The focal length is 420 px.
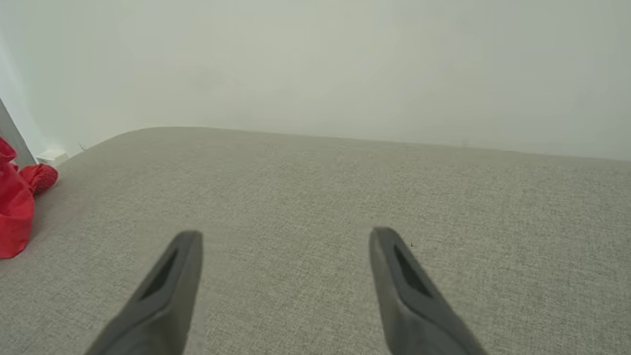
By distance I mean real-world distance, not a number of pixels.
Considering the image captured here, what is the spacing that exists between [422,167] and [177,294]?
0.31 metres

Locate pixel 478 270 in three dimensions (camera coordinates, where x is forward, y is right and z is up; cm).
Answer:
(24.1, 9.4, -5.3)

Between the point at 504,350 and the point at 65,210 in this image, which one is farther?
the point at 65,210

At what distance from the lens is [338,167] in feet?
1.28

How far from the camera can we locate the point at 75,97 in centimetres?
93.9

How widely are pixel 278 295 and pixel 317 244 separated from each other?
51 millimetres

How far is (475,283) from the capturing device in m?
0.23

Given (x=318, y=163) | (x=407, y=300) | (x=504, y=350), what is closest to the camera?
(x=407, y=300)

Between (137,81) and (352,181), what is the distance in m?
0.62

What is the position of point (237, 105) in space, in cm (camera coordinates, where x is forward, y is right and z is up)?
(72.3, -12.9, 12.0)

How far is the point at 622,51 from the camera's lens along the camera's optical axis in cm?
44.4

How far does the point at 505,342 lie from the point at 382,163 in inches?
8.29

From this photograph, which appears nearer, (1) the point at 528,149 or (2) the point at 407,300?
(2) the point at 407,300

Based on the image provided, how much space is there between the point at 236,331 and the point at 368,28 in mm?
447

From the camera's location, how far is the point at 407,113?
585 millimetres

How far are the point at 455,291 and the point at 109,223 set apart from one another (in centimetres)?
29.6

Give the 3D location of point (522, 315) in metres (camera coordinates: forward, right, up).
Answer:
(0.208, 0.105, -0.069)

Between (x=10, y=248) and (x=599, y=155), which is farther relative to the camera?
(x=599, y=155)

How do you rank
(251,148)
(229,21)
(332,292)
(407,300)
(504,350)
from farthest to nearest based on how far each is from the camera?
(229,21) > (251,148) > (332,292) > (504,350) > (407,300)

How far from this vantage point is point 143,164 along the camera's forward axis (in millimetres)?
481

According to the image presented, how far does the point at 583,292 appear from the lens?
21.4 centimetres

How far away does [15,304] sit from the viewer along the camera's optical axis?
0.29 meters

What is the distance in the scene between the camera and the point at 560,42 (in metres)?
0.47
